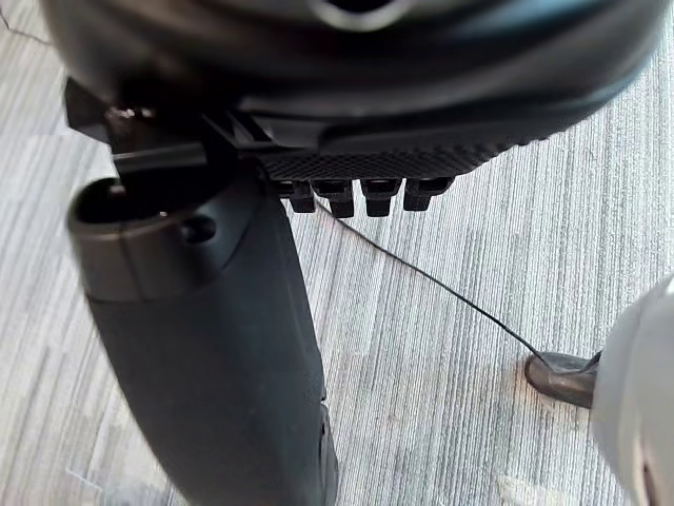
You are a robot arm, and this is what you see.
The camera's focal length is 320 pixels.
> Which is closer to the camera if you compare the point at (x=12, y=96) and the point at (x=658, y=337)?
That's the point at (x=658, y=337).
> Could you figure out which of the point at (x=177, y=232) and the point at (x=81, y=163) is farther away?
The point at (x=81, y=163) sits farther back.
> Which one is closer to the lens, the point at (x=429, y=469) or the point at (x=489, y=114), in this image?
Looks like the point at (x=489, y=114).
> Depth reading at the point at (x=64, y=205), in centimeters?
I'd say 94.2cm.
